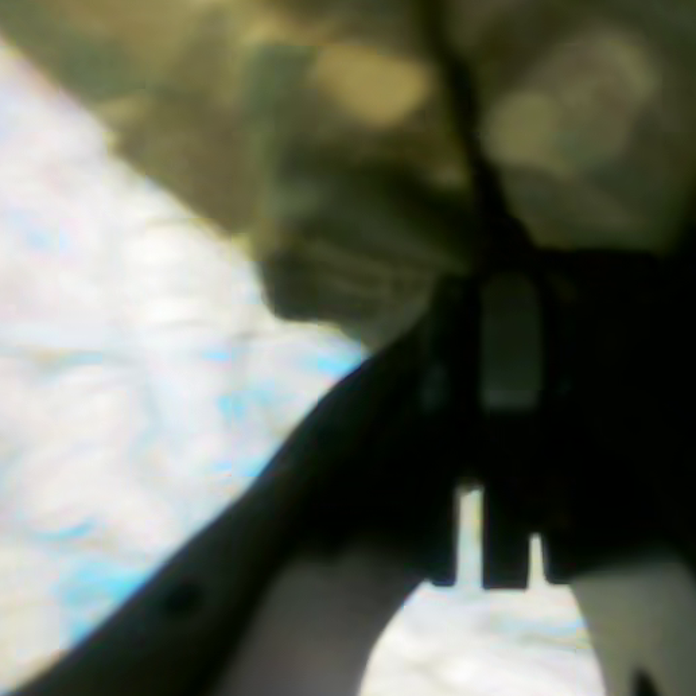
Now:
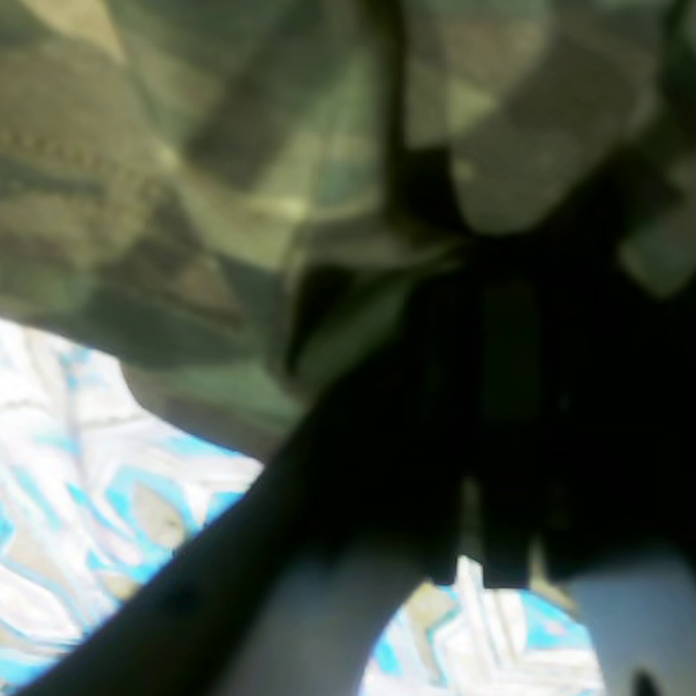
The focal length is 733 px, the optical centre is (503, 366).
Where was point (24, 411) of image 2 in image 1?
[190, 328]
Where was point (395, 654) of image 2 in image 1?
hidden
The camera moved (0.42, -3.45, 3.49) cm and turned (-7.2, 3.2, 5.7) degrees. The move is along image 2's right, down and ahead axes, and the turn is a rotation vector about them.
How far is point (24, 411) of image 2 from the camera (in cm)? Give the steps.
In image 1: (190, 328)
Lens distortion: small
Corrected for the turn = (190, 328) rotated by (7.2, -3.2, -5.7) degrees = (129, 267)
Parallax in y = 267 - 411 = -144 px
Pixels from centre = 267 - 366 = -99 px
Depth = (focal length · move down - pixels from centre · move ahead) / parallax = (733 · (-3.45) - (-99) · 3.49) / (-144) = (-2528.85 - (-345.51)) / (-144) = -2183.34 / (-144) = 15.2 cm
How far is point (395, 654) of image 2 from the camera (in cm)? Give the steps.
In image 1: hidden, so can't triangulate
Estimated depth ≈ 16.4 cm
